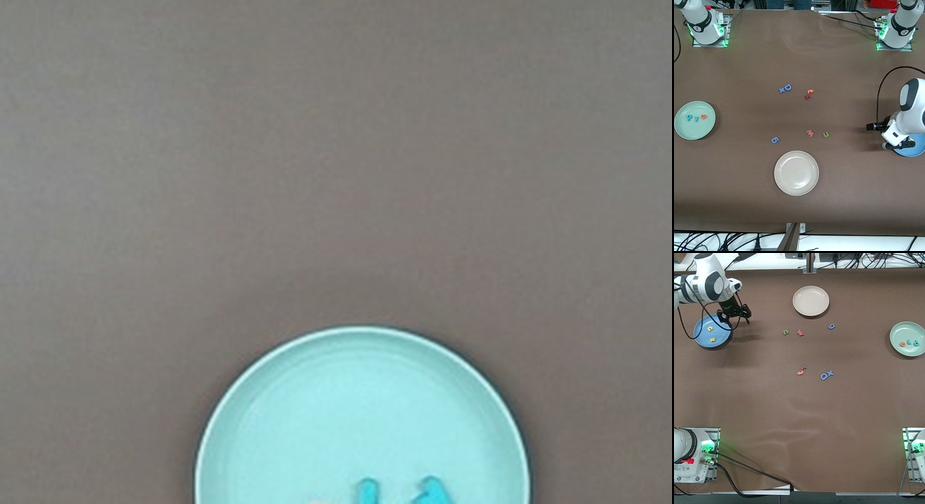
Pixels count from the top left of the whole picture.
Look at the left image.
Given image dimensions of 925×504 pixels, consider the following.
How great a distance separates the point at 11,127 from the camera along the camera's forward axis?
1.966 ft

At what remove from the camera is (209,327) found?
59.7cm

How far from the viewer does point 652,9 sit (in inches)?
22.74

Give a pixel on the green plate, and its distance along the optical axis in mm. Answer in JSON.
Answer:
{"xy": [470, 421], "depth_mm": 582}

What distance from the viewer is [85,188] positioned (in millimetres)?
598

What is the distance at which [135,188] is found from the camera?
0.596m

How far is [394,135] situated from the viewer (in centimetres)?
58.7

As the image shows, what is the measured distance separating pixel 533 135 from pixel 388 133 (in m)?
0.084

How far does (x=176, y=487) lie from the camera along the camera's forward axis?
60.1 centimetres

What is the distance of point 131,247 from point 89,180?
0.149 feet

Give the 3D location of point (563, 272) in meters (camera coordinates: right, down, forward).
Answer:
(0.135, 0.013, 0.584)

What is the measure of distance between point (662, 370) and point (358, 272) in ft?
0.629

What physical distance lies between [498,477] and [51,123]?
0.340 meters

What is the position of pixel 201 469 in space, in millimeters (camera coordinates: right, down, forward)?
(-80, 130, 574)

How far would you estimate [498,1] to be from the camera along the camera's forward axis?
58.2 centimetres
